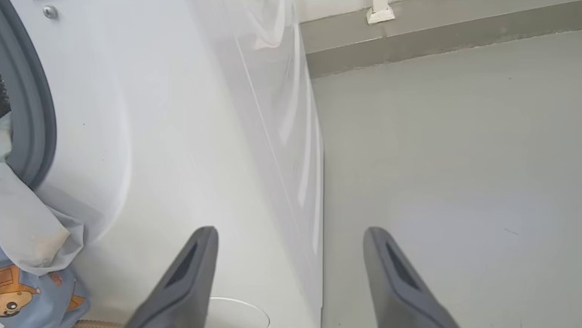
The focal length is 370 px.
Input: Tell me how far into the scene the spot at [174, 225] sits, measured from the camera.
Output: Approx. 12.6in.
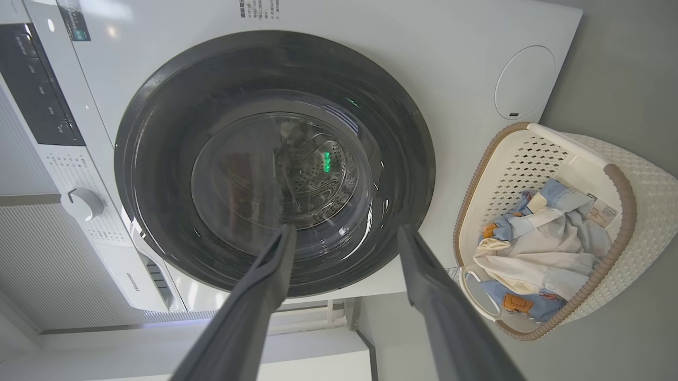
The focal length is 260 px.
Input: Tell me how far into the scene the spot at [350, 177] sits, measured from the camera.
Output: Approx. 17.9in.
